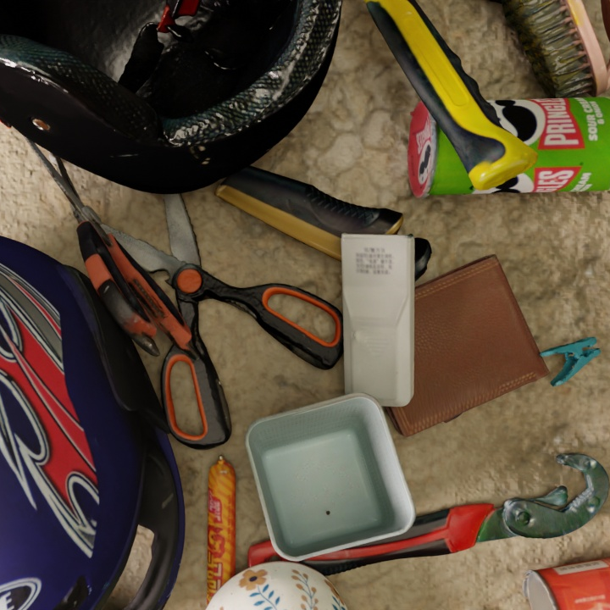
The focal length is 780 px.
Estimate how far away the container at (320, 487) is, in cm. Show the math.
Edges: (309, 405), (348, 548)
Physical span parallel to the image plane ≈ 10.1 cm
Span in the image = sqrt((348 - 309)^2 + (548 - 405)^2) = 148 px
Distance from the camera = focal length * physical span / span in the image = 780 * 10.1 / 148 = 53.2 cm
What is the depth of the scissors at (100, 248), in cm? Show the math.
Edges: (28, 140), (192, 351)
Physical span parallel to the image plane ≈ 18.6 cm
Span in the image = sqrt((192 - 28)^2 + (351 - 140)^2) = 267 px
Distance from the camera = focal length * physical span / span in the image = 780 * 18.6 / 267 = 54.3 cm
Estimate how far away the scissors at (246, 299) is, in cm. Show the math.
Edges: (124, 232), (195, 447)
Physical span parallel to the image plane ≈ 17.4 cm
Span in the image = sqrt((195 - 124)^2 + (447 - 232)^2) = 226 px
Distance from the camera = focal length * physical span / span in the image = 780 * 17.4 / 226 = 60.1 cm
